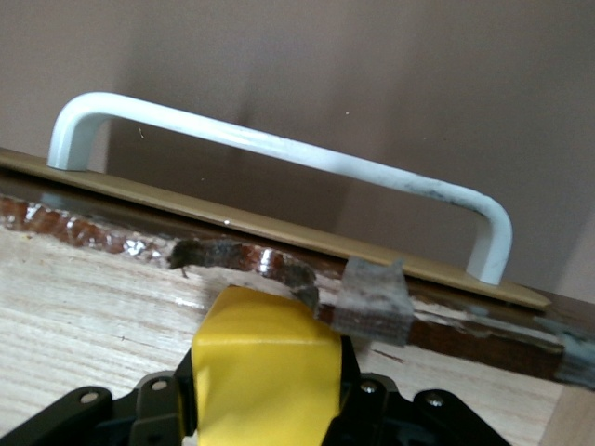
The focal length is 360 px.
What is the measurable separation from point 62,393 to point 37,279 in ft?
0.20

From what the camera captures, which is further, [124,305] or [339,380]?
[124,305]

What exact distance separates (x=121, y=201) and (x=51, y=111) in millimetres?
212

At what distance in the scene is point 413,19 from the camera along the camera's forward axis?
241mm

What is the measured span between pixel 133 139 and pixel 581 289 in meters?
0.36

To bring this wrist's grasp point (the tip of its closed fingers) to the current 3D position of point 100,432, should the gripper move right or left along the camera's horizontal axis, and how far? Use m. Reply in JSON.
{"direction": "left", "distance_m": 0.046}

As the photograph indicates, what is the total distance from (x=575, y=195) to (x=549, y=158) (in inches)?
1.36

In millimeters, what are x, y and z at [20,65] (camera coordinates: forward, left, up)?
(262, 204, 117)

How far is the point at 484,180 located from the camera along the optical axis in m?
0.26

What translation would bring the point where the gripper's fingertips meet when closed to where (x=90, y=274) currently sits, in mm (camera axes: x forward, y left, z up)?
(3, 87, 36)

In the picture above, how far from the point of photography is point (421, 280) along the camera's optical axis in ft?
0.39

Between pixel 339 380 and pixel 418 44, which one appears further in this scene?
pixel 418 44

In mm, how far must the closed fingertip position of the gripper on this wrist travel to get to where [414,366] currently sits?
66

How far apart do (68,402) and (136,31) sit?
245 millimetres

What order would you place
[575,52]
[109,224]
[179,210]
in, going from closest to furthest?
[109,224] < [179,210] < [575,52]

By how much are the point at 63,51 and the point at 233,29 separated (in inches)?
4.95

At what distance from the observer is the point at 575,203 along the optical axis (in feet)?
0.86

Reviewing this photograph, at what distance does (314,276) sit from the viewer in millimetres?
102

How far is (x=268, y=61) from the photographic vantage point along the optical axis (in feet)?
0.83

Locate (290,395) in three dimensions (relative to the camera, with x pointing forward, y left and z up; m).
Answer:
(0.123, 0.003, -0.059)

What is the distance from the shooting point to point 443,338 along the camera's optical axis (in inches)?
3.71

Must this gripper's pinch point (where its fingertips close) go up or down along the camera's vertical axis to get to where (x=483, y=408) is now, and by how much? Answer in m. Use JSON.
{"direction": "down", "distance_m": 0.030}

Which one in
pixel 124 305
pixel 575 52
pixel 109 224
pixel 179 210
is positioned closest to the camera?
pixel 109 224

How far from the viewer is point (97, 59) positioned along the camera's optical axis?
0.26 meters

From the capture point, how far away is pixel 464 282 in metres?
0.12

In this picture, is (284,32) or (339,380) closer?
(339,380)

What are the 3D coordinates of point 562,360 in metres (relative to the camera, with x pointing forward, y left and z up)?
(0.093, -0.069, -0.036)
